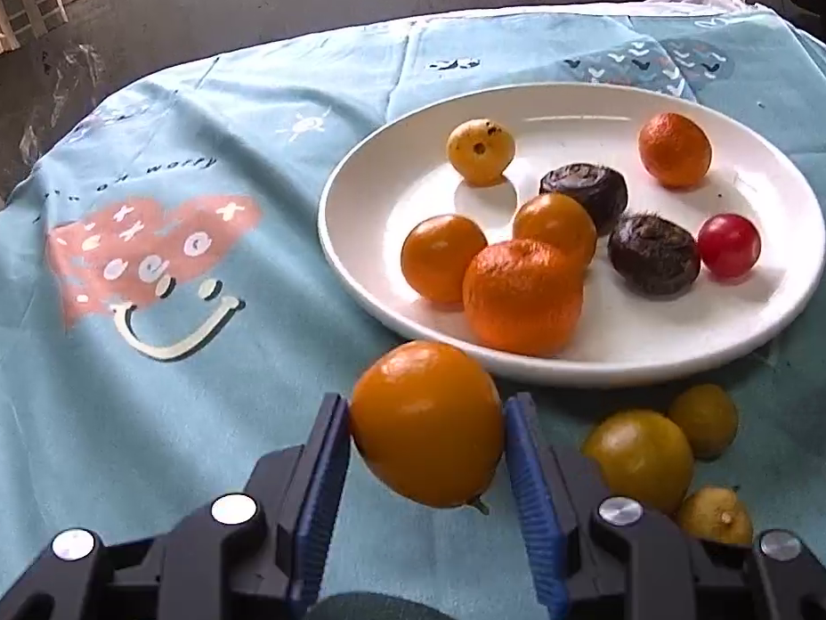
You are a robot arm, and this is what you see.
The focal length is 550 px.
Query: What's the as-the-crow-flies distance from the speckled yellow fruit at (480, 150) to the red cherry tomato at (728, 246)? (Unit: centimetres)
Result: 14.6 centimetres.
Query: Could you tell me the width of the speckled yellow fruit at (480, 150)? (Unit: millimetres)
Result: 38 millimetres.
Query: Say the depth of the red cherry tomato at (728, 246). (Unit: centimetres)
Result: 21.8 centimetres.
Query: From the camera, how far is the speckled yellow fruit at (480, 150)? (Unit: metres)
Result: 0.303 metres.
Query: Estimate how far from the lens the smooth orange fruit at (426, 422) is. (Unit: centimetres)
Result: 11.0 centimetres.
